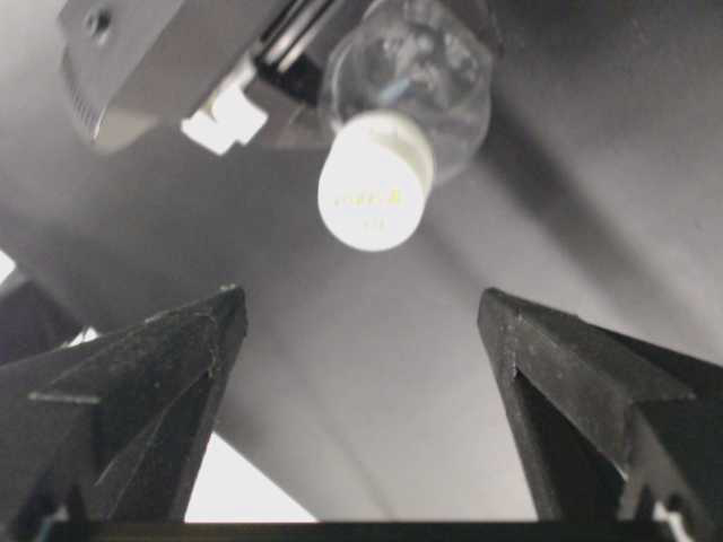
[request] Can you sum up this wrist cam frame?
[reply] A dark two-fingered gripper is open over a grey surface, facing a clear bottle with a white cap that lies next to a grey device.
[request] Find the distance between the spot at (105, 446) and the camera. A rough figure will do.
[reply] 97 mm.
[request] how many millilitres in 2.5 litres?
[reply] 2500 mL
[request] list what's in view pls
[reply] Two dark gripper fingers, a clear bottle with a white cap, a grey device with a white part on it, and a grey surface.
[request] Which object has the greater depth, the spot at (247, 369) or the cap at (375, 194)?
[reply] The spot at (247, 369).
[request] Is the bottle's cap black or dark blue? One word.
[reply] White
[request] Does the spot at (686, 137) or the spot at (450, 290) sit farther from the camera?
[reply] The spot at (450, 290).
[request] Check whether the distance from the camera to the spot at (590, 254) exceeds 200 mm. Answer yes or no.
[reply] Yes.
